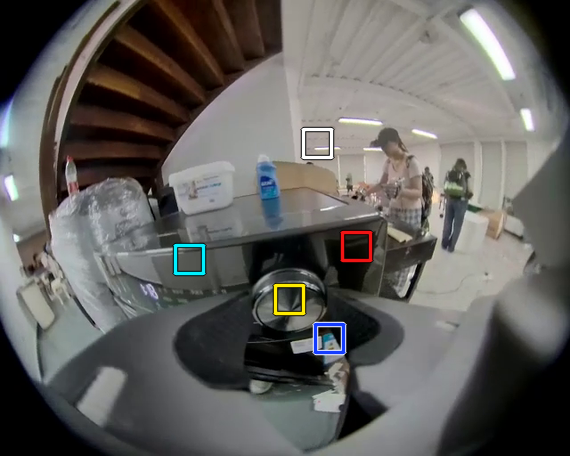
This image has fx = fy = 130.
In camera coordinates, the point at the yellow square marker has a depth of 7.6 cm.
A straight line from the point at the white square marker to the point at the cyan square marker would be 459.7 cm long.
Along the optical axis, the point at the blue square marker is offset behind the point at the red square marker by 2.9 cm.
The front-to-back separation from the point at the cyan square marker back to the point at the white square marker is 364.4 cm.
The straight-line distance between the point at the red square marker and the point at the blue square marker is 13.0 cm.
